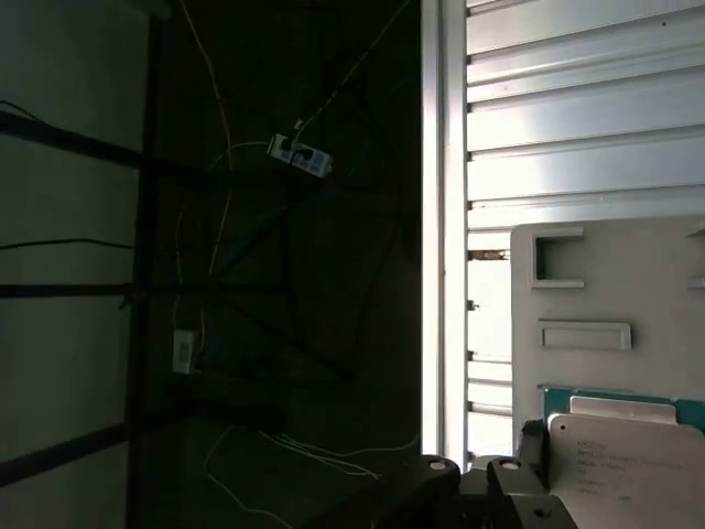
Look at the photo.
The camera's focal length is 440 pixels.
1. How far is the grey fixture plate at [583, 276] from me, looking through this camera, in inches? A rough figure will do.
Around 12in.
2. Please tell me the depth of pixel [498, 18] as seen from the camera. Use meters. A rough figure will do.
Around 0.33m.
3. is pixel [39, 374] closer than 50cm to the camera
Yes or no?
no
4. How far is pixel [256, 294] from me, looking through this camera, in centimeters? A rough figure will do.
Roughly 130cm.
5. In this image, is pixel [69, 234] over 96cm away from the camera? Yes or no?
yes
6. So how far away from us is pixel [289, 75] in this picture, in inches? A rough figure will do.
About 51in.
